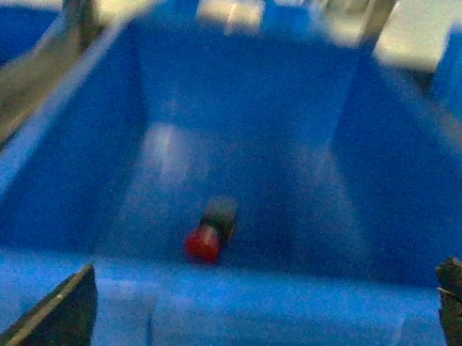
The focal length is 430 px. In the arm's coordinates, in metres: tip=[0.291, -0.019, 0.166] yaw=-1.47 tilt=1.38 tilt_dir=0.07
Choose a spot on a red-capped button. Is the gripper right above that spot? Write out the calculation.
Red-capped button: at (210, 234)
Going straight down, the gripper lands: below the image
Offset right in the image ≈ 0.002 m
Offset up in the image ≈ 0.248 m
Image right, in the arm's axes = (cos(yaw), sin(yaw)) = (cos(-1.47), sin(-1.47)) = (0.101, -0.995)
Image up, in the arm's axes = (-sin(yaw), cos(yaw)) = (0.995, 0.101)
Move = offset right × image right + offset up × image up = 0.002 × (0.101, -0.995) + 0.248 × (0.995, 0.101) = (0.247, 0.023) m
Goal = tip + move = (0.291, -0.019) + (0.247, 0.023) = (0.538, 0.004) m
Distance to move = √(0.247² + 0.023²) = 0.248 m
Lined up (within 0.02 m)? 0.248 ≥ 0.02, so no
